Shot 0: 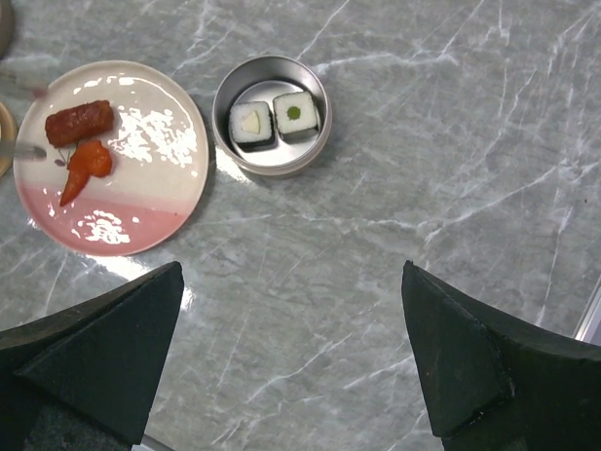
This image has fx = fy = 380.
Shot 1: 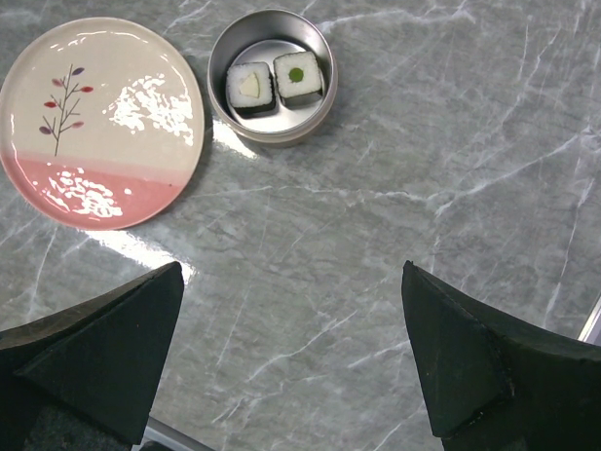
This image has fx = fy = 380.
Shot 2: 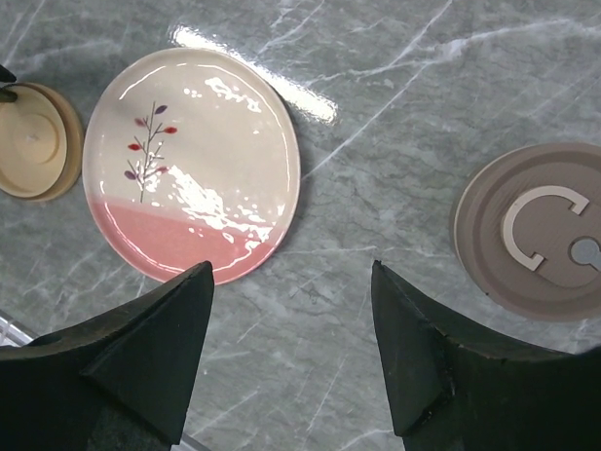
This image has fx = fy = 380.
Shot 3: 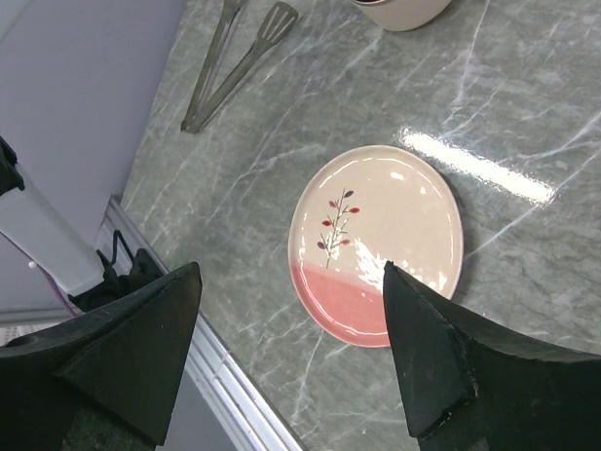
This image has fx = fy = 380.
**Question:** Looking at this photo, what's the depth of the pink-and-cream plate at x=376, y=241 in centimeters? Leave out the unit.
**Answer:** 39.8

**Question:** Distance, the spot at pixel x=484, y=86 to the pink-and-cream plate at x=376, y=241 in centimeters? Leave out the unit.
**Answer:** 17.7

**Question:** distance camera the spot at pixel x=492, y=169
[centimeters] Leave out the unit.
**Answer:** 33.7

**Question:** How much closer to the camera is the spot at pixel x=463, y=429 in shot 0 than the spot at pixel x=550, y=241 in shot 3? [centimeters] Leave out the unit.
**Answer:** 21.2

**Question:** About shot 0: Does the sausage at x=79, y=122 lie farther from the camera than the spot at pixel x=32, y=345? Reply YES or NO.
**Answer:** YES

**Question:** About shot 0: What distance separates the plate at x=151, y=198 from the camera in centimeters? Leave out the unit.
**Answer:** 40.5

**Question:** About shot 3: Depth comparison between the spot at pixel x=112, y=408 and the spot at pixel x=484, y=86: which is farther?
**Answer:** spot at pixel x=484, y=86

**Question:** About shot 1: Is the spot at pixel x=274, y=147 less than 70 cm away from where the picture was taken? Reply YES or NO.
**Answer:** YES

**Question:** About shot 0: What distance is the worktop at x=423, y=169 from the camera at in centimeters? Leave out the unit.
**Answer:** 41.0

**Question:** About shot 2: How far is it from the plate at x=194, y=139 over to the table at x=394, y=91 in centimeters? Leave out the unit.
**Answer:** 17.5

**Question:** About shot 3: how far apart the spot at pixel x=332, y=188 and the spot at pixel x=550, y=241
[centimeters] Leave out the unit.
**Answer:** 22.2

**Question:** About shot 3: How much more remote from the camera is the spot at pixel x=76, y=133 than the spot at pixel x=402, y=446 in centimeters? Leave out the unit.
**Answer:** 37.8

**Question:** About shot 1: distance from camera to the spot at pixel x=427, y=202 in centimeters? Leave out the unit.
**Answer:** 38.1

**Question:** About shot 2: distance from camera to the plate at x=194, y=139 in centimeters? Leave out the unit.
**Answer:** 33.8

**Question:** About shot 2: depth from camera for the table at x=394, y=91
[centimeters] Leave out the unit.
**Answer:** 30.7

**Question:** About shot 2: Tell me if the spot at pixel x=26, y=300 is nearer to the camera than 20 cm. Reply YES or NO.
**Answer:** NO

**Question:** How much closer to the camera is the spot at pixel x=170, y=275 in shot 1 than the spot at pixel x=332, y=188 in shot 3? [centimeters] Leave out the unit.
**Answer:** 30.3

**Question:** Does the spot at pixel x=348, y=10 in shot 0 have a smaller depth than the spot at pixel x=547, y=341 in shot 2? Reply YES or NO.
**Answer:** NO

